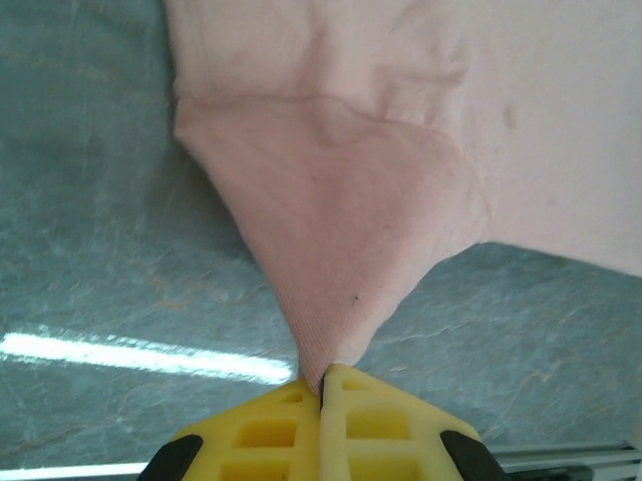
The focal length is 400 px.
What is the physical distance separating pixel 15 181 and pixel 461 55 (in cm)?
27.5

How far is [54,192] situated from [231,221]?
0.261 feet

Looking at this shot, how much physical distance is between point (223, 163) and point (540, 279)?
1.123ft

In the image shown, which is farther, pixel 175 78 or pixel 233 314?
pixel 233 314

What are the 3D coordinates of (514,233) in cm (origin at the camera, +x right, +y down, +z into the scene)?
(17.1, -0.6, 34.0)

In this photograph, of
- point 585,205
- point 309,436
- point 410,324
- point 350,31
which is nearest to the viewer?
point 309,436

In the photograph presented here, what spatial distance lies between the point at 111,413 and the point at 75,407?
0.055ft

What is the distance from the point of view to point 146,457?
0.677 ft

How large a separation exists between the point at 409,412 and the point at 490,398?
361mm

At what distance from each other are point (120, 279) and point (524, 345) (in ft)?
1.224

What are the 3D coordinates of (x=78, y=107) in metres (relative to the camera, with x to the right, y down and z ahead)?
(-0.100, -0.056, 0.165)

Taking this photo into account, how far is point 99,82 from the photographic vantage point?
0.548 feet

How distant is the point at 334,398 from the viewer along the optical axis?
0.239 feet

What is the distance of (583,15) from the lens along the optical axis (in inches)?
13.40

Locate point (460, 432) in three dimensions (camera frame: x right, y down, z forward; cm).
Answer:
(2.3, 3.0, 6.2)

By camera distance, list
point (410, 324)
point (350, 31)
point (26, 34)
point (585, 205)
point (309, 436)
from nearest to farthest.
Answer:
point (309, 436)
point (26, 34)
point (350, 31)
point (410, 324)
point (585, 205)

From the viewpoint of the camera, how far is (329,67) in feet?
0.719

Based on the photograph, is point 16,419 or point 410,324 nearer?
point 16,419

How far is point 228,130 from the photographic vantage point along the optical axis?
0.186m

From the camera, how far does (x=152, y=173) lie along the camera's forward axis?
0.185 meters

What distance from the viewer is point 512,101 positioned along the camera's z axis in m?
0.313

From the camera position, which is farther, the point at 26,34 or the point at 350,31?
the point at 350,31

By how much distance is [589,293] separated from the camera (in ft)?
1.467
